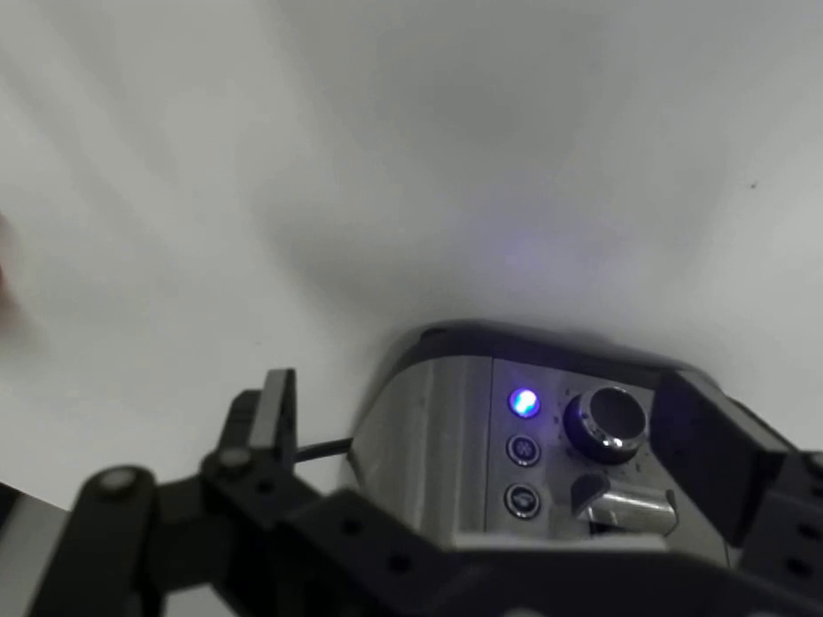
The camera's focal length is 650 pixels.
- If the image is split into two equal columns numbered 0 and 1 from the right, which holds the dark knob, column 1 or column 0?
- column 0
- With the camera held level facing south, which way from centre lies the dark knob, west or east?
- west
